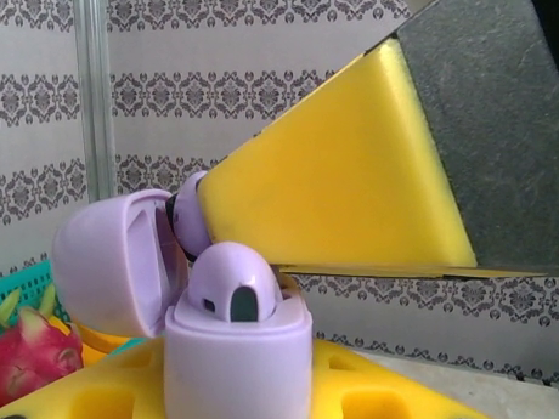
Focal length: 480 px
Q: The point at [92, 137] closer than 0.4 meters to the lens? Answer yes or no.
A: No
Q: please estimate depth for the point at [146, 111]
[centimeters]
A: About 75.7 centimeters from the camera.
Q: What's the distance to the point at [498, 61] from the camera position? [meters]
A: Roughly 0.075 meters from the viewpoint.
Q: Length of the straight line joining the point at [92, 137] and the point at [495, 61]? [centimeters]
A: My estimate is 78.1 centimeters.
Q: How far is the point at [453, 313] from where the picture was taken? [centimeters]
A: Estimated at 70.0 centimeters.
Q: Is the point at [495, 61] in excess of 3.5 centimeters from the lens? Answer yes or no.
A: Yes
